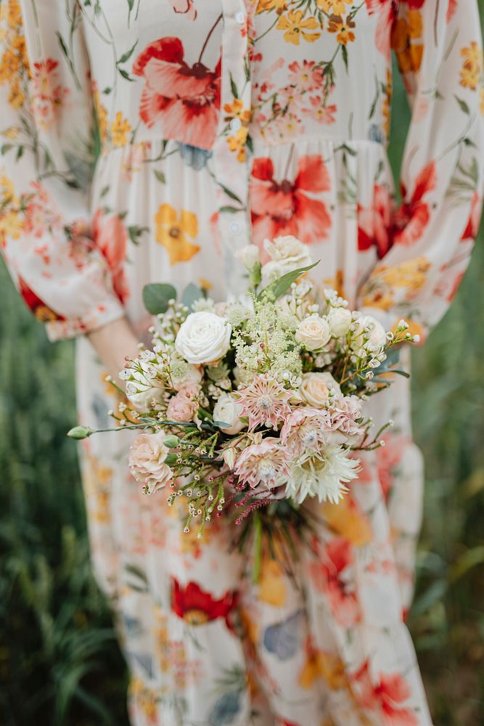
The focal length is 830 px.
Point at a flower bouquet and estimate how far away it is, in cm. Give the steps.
Location: (255, 396)
Edge pixels: (171, 504), (331, 289)
Size in pixels = sqrt((331 - 171)**2 + (504 - 289)**2) = 268 px
Real size ~ 24.8 cm
Depth = focal length * real size / size in pixels = 830 * 24.8 / 268 = 76.8 cm
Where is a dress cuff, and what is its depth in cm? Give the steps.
Location: (85, 321)
Edge pixels: (47, 335), (122, 307)
Size in pixels = sqrt((122 - 47)**2 + (335 - 307)**2) = 80 px
Real size ~ 8.9 cm
Depth = focal length * real size / size in pixels = 830 * 8.9 / 80 = 92.3 cm
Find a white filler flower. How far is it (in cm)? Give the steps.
Location: (321, 475)
Edge pixels: (286, 490), (358, 461)
Size in pixels = sqrt((358 - 286)**2 + (490 - 461)**2) = 78 px
Real size ~ 7.0 cm
Depth = focal length * real size / size in pixels = 830 * 7.0 / 78 = 74.5 cm
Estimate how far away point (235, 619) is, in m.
0.972
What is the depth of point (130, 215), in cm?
93.4
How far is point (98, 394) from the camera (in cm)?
101.3
